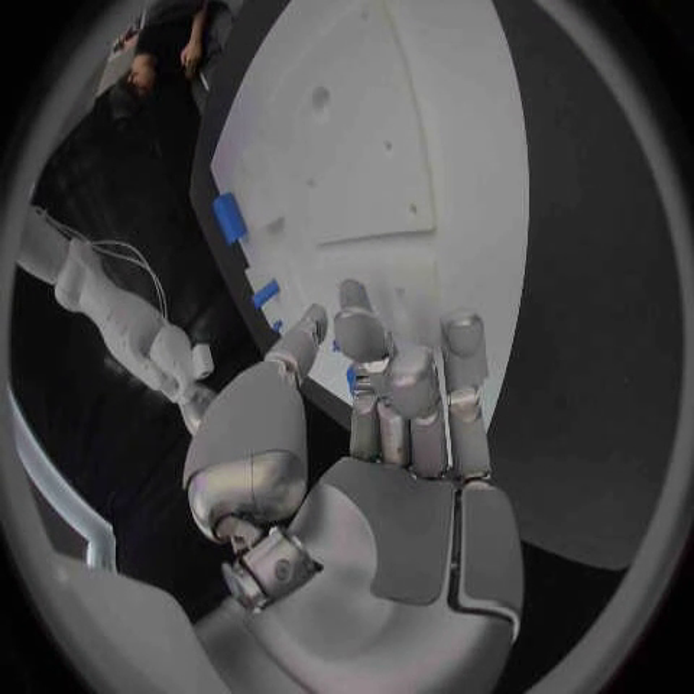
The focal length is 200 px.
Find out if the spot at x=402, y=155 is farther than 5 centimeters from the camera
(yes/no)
yes
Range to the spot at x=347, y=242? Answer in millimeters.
~147 millimeters
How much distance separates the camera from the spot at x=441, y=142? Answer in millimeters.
~70 millimeters
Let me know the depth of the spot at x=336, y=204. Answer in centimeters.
~12.4 centimeters
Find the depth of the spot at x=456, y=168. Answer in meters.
~0.074 meters
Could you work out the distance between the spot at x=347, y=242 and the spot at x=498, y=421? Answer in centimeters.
~18.0 centimeters
